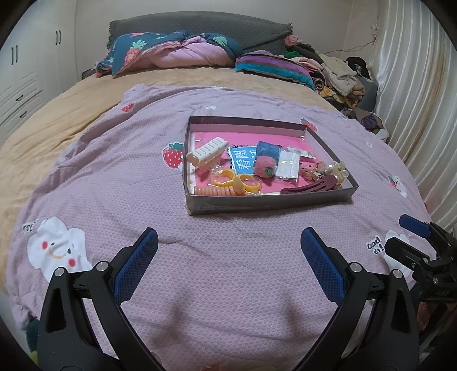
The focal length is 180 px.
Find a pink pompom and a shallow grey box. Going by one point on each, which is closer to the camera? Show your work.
Pink pompom: at (264, 163), depth ≈ 27.5 cm
Shallow grey box: at (199, 205), depth ≈ 21.5 cm
Compare the depths: 21.5 < 27.5
Answer: shallow grey box
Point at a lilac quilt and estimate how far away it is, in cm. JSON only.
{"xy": [229, 289], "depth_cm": 16.5}
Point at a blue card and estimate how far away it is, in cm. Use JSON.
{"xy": [243, 156], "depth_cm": 33.0}
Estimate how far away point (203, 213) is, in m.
0.23
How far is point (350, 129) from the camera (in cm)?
57.1
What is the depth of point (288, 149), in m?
0.35
